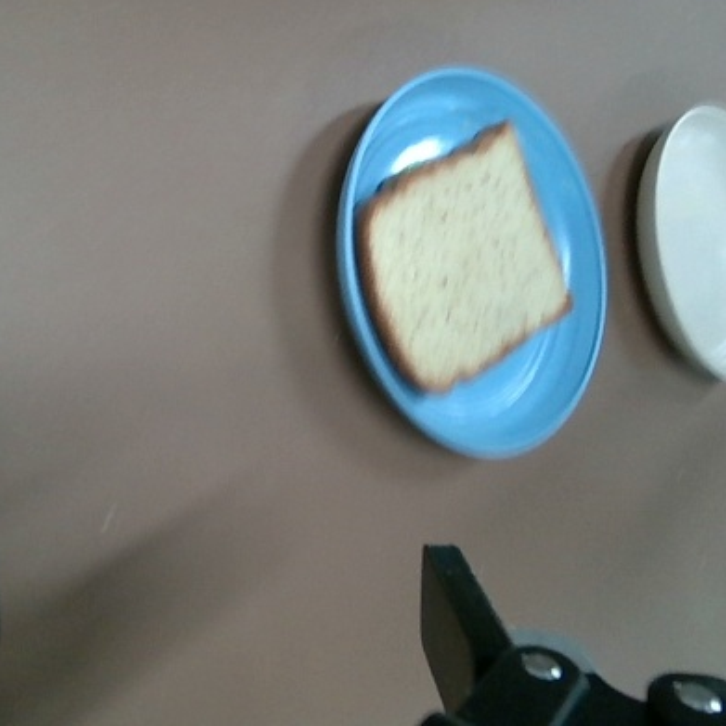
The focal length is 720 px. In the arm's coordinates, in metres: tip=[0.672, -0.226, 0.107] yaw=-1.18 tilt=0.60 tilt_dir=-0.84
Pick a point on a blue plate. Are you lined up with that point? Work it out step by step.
Blue plate: at (507, 409)
Going straight down, the gripper lands at: (49, 485)
Error right in the image ≈ 0.250 m
Error up in the image ≈ 0.016 m
Image right, in the arm's axes = (cos(yaw), sin(yaw)) = (cos(-1.18), sin(-1.18)) = (0.381, -0.925)
Image up, in the arm's axes = (-sin(yaw), cos(yaw)) = (0.925, 0.381)
Move = error right * image right + error up * image up = 0.250 * (0.381, -0.925) + 0.016 * (0.925, 0.381) = (0.110, -0.225) m
Goal = tip + move = (0.672, -0.226) + (0.110, -0.225) = (0.782, -0.451) m
Distance to move = sqrt(0.110^2 + (-0.225)^2) = 0.250 m
Lined up (within 0.02 m)? 0.250 >= 0.02, so no
